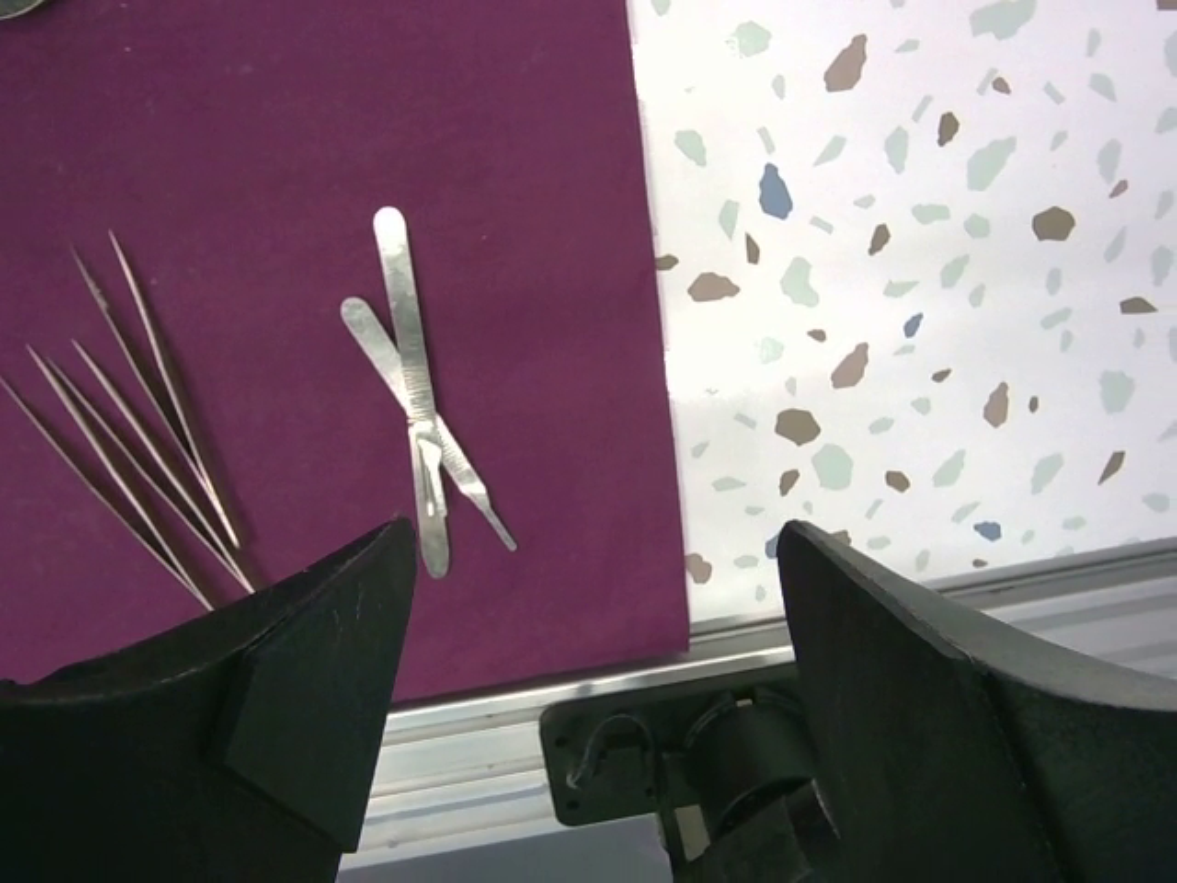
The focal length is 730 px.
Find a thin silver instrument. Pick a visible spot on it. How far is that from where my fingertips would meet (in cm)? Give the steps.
Where the fingertips would meet: at (596, 540), depth ≈ 14.9 cm
Thin silver instrument: at (390, 229), depth ≈ 27.2 cm
Ahead = object depth − fingertip depth = 27.2 − 14.9 = 12.3 cm
Right of the fingertips ≈ -7.9 cm
Down from the fingertips ≈ -10.3 cm
Straight-line distance = √(ahead² + right² + down²) = √(12.3² + (-7.9)² + (-10.3)²) = 17.9 cm
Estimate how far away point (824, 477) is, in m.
0.329
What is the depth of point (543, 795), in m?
0.367
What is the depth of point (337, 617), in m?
0.105
